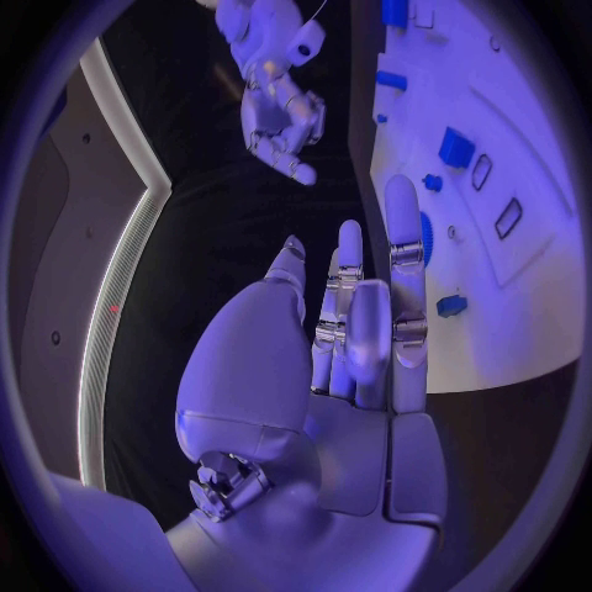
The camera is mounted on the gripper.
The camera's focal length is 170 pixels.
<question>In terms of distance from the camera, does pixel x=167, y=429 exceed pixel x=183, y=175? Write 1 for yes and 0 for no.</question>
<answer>0</answer>
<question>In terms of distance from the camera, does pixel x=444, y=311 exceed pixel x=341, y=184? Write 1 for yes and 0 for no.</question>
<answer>0</answer>
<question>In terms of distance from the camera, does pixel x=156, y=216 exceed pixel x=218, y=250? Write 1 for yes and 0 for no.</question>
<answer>1</answer>
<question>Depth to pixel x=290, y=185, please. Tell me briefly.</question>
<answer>I'd estimate 31.8 inches.</answer>
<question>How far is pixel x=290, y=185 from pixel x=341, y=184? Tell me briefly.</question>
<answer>Roughly 10.4 inches in a straight line.</answer>
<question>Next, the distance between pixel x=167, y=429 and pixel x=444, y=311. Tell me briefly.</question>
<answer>They're about 37.1 inches apart.</answer>
